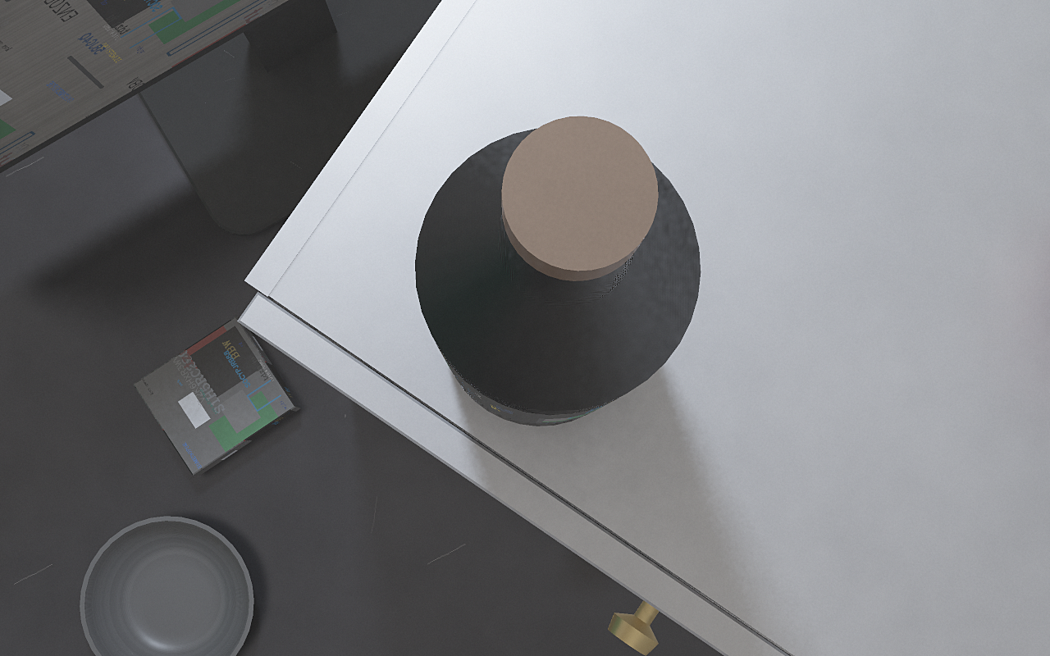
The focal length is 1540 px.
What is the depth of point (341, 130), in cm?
104.6
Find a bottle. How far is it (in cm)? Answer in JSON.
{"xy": [557, 271], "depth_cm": 30.0}
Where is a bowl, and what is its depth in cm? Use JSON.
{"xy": [166, 592], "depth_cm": 102.3}
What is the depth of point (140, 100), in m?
1.055
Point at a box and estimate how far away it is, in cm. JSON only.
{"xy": [216, 396], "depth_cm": 101.1}
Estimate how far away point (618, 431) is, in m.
0.593
